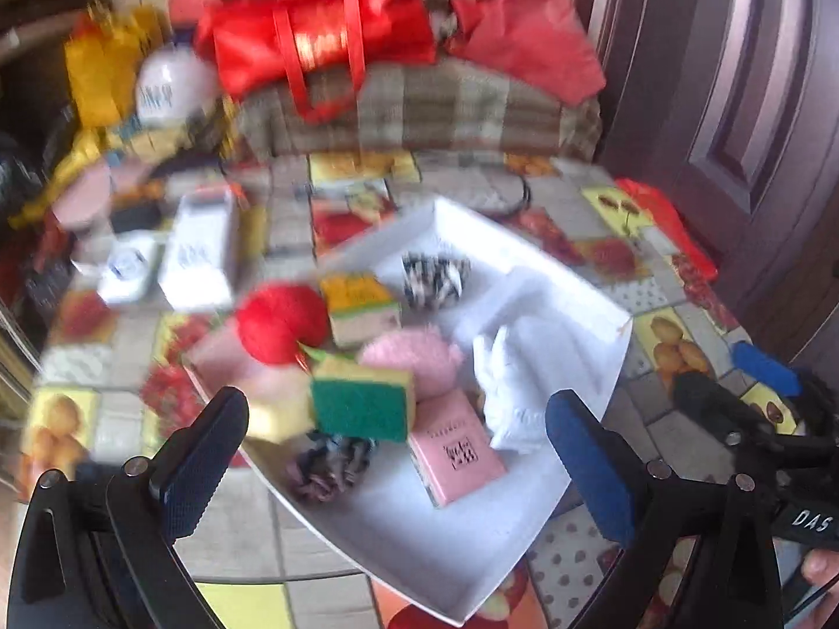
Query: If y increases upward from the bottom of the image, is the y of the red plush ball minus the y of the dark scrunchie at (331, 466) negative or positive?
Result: positive
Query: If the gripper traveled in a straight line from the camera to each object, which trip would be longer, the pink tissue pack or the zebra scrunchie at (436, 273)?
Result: the zebra scrunchie
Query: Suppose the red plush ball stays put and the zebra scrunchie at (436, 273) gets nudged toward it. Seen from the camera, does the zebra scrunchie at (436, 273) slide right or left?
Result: left
